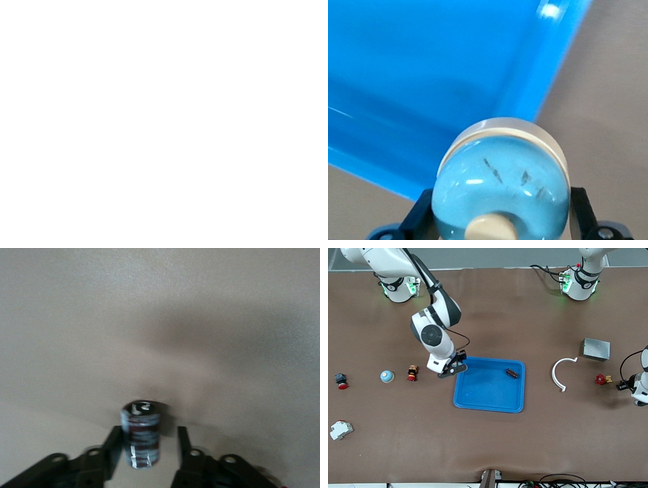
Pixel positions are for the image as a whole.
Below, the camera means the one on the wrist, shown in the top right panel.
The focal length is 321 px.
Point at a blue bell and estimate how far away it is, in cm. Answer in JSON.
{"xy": [500, 205], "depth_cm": 11.9}
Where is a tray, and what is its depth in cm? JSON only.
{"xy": [408, 50], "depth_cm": 23.4}
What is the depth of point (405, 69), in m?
0.238
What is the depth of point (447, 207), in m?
0.125
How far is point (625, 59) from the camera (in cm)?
22.7
